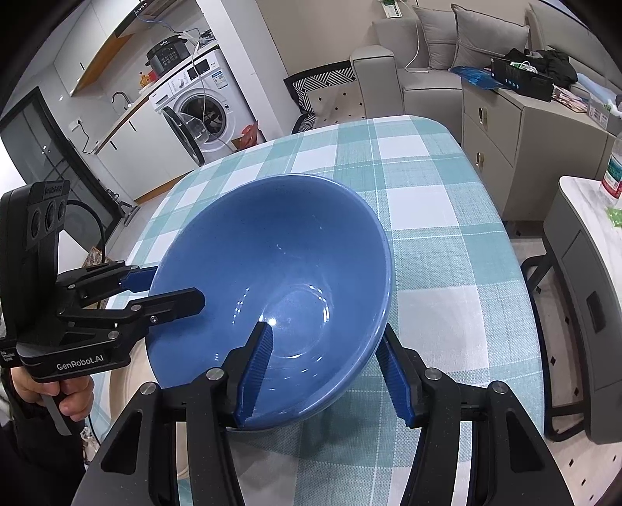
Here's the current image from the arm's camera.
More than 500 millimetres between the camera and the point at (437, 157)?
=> No
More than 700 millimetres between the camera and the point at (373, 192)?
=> No
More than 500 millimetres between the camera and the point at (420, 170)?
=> No
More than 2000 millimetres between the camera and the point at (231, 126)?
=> No
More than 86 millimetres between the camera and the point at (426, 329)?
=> Yes
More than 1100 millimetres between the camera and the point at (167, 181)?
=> Yes
